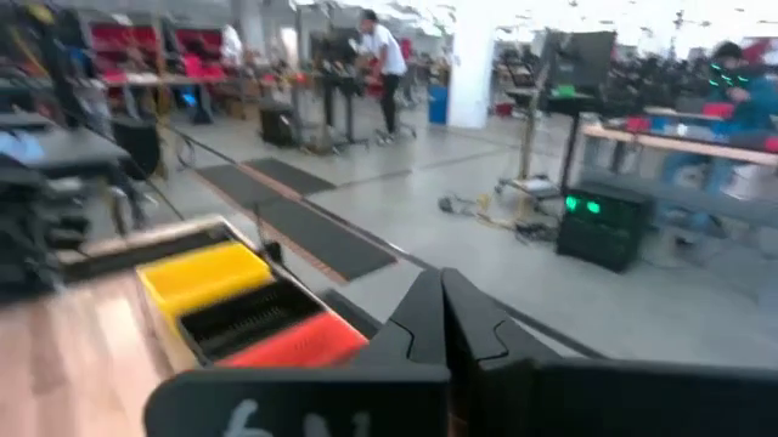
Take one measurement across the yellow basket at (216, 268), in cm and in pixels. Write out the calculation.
Real size ≈ 16.7 cm
Edge pixels: (153, 302), (249, 250)
Size in pixels = √((249 − 153)² + (302 − 250)²) = 109 px
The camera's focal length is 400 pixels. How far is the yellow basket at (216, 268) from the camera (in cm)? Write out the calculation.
Distance = focal length × real size / size in pixels = 400 × 16.7 / 109 = 61.3 cm
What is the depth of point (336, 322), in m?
0.486
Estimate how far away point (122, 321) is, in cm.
65.5
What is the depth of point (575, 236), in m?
2.602
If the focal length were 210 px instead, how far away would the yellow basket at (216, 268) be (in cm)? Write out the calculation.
Distance = focal length × real size / size in pixels = 210 × 16.7 / 109 = 32.2 cm
